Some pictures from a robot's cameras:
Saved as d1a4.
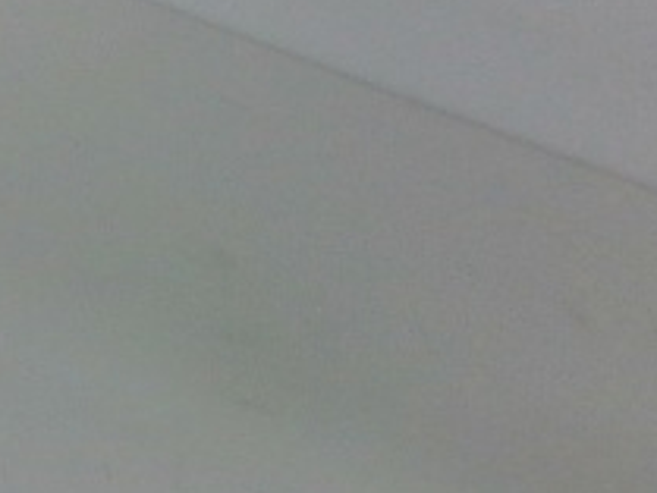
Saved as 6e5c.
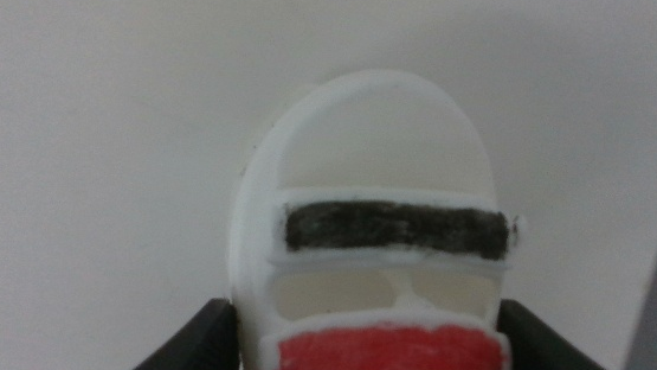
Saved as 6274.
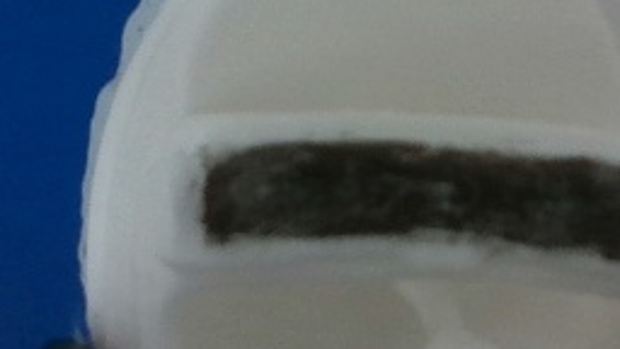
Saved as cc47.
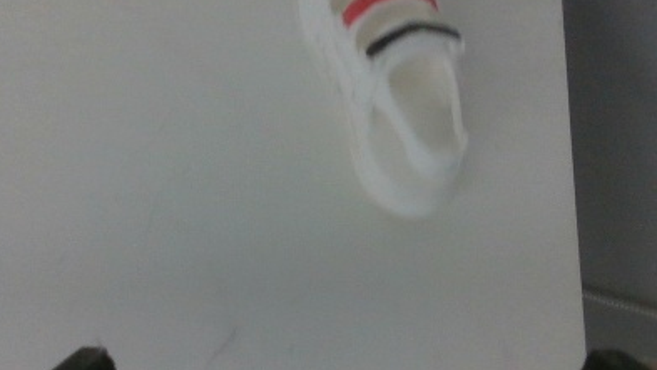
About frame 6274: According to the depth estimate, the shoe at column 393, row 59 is 0.102 meters from the camera.
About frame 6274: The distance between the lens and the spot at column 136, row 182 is 0.107 meters.
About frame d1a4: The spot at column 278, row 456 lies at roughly 0.452 meters from the camera.
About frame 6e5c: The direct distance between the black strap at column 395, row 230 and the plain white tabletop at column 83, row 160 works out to 0.080 meters.
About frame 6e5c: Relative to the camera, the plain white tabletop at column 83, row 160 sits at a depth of 0.127 meters.
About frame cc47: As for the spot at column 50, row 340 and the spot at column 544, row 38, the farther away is the spot at column 544, row 38.
